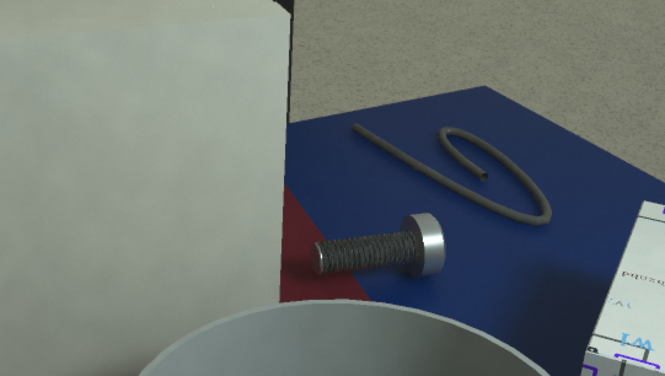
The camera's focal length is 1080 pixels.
Taking depth into account, what's the distance between pixel (91, 82) and the bolt located at (386, 250)? No need to be exact.
Answer:
26 centimetres
Give the depth of the bolt located at (386, 250) relative to the camera. No need to be exact.
Answer:
64 centimetres
Could you tell me how far apart pixel (298, 253) and pixel (486, 238) really are? No need to be exact.
Answer:
13 centimetres
